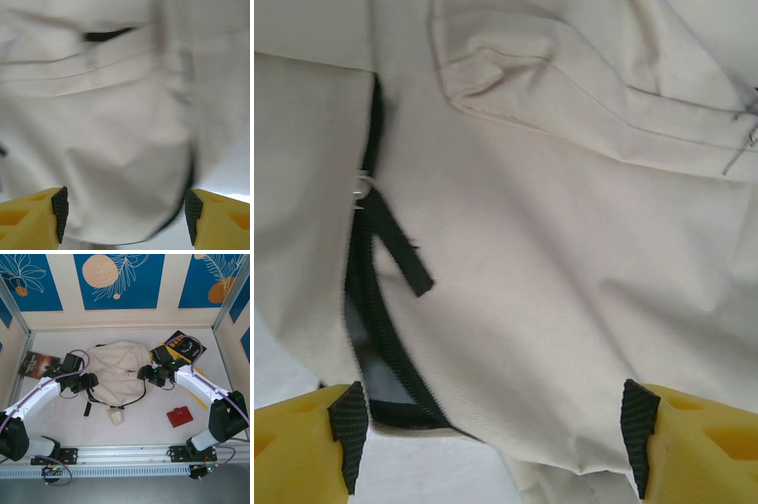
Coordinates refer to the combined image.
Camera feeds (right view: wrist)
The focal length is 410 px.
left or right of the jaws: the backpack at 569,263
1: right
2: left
1
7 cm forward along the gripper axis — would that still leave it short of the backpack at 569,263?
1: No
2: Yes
2
